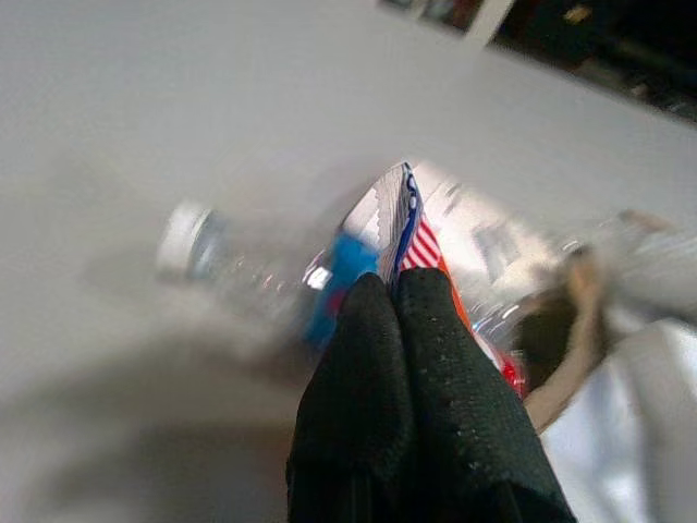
depth reading for pixel (314, 393): 6.4 centimetres
distance camera to pixel (69, 375): 15.6 centimetres
depth reading for pixel (73, 488): 13.7 centimetres
Distance (pixel (73, 488), pixel (330, 227)): 16.1 centimetres
which nearer pixel (270, 337) or pixel (330, 227): pixel (270, 337)
pixel (205, 307) camera depth: 19.1 centimetres
measured depth of pixel (440, 390): 6.0 centimetres
